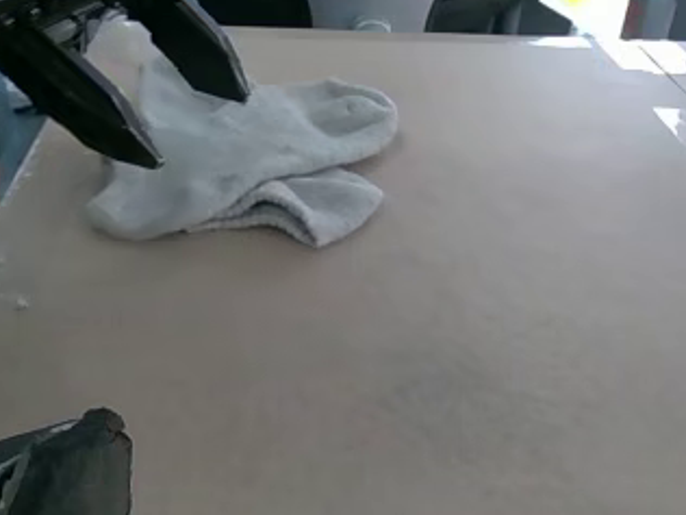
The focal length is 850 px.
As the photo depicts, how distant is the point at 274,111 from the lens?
479mm

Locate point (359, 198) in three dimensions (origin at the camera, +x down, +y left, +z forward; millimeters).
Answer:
(-26, -7, 400)

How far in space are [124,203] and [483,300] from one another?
16.6 cm

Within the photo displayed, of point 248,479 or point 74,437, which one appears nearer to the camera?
point 74,437

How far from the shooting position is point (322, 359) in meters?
0.298

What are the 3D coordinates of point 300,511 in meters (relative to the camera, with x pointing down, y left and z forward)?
(0.072, 0.012, 0.235)

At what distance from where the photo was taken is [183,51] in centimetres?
40.5

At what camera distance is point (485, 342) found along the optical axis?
1.022 feet

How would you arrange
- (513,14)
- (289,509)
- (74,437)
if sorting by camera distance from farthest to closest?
(513,14)
(289,509)
(74,437)

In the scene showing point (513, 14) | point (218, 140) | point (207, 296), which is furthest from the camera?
point (513, 14)

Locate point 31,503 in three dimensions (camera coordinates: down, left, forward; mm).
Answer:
(21, 27, 72)

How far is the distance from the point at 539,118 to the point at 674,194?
10.6 centimetres

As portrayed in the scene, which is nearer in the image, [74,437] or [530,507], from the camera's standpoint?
[74,437]

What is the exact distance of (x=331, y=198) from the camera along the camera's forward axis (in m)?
0.401

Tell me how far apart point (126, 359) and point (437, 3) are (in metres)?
0.842

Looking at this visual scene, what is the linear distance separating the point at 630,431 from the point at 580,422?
1.6 cm

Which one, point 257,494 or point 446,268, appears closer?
point 257,494

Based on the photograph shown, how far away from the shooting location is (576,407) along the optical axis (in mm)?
280

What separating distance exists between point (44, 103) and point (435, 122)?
227 mm

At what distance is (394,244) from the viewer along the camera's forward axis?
371mm

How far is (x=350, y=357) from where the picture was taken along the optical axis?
0.984 feet

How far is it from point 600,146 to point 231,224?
0.718 ft

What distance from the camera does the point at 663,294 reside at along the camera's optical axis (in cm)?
34.6
